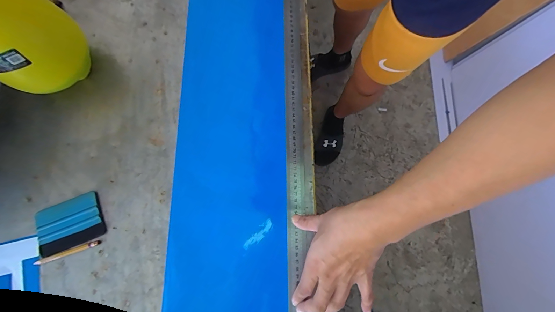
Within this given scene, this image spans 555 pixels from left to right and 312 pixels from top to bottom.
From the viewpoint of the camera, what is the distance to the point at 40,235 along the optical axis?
407mm

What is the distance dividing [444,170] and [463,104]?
1170 mm

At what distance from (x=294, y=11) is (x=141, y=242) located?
0.468 metres

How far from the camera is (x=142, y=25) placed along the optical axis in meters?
0.485

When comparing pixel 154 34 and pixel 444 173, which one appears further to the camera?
pixel 154 34

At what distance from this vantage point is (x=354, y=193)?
3.762ft

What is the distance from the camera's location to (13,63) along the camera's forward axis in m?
0.354

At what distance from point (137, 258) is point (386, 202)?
1.193 ft

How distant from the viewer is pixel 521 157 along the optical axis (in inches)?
8.71

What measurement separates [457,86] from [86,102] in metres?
1.381

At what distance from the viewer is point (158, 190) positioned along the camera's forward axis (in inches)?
16.59

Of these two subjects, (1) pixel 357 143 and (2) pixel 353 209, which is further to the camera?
(1) pixel 357 143

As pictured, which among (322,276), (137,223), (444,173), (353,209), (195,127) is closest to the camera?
(444,173)

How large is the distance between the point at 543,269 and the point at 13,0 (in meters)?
2.091

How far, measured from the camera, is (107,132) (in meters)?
0.445

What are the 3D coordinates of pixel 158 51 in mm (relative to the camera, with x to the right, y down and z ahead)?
(-211, -187, 473)

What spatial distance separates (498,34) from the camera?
3.339 feet

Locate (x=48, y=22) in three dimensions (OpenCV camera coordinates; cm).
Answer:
(-41.6, -24.3, 48.3)

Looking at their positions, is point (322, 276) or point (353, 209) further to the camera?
point (322, 276)

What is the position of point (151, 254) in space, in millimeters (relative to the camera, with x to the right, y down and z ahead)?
(-190, 150, 401)

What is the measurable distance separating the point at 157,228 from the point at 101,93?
9.90 inches

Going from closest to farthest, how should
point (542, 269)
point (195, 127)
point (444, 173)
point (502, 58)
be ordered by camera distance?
point (444, 173), point (195, 127), point (502, 58), point (542, 269)

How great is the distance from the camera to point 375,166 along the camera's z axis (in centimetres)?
115.8
